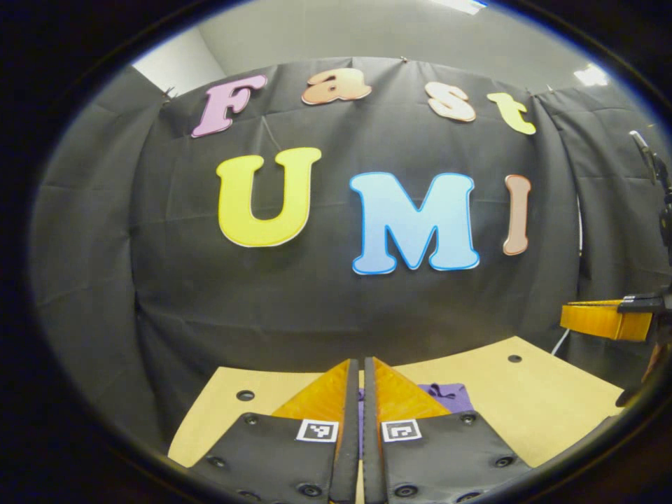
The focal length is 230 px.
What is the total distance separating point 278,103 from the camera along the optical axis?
69.2 centimetres

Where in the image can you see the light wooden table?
(543, 405)

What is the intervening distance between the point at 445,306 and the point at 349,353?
352 millimetres

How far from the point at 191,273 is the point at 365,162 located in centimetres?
72.8

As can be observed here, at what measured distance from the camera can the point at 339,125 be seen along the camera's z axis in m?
0.658

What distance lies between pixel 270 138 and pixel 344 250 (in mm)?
533

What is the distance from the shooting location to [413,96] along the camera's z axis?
0.617 metres

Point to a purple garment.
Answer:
[451,395]

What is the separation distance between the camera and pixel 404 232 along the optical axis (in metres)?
0.608

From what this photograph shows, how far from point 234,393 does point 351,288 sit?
21.30 inches

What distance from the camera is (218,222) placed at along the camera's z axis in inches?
26.83

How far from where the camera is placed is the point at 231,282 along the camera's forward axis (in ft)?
2.197

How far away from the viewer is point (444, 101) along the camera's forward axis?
602 mm

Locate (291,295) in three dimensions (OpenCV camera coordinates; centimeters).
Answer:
(-13.6, 14.8, 65.4)

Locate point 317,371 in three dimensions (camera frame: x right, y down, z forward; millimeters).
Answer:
(-73, 448, 647)

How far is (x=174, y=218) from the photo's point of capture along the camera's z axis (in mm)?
700
